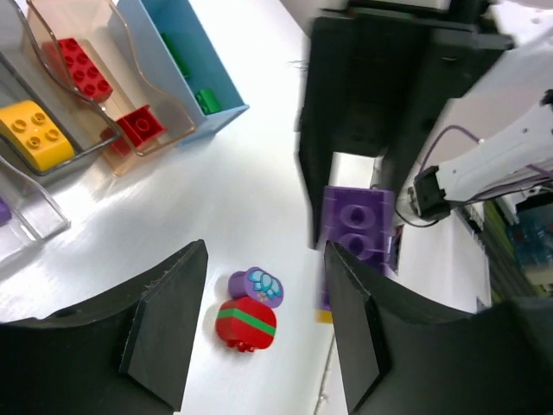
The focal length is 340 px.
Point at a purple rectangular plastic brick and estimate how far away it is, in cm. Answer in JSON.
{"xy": [358, 215], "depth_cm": 17.5}
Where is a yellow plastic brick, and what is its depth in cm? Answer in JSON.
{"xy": [26, 124], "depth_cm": 27.0}
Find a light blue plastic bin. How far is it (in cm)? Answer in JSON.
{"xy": [152, 60], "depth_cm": 36.1}
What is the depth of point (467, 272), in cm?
95.0
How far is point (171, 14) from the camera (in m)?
0.417
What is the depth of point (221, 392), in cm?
35.8
